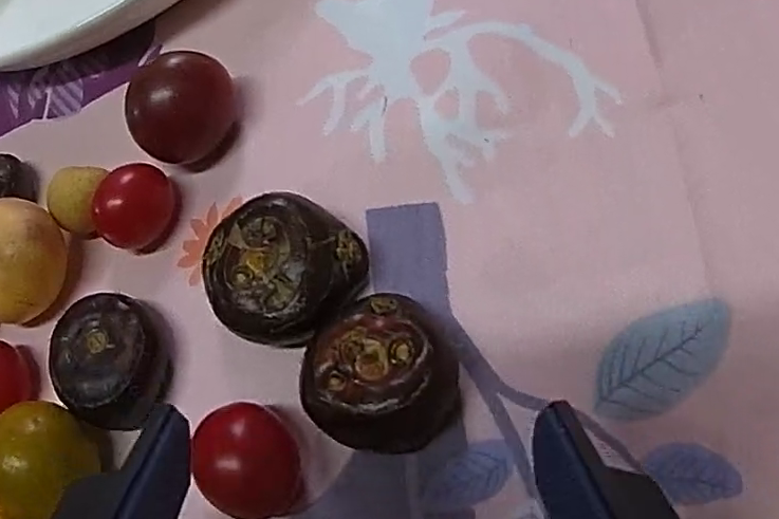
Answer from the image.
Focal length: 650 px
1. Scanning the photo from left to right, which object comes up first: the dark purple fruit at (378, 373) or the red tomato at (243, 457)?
The red tomato.
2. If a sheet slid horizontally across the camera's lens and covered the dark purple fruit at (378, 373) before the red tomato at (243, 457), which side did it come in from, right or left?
Right.
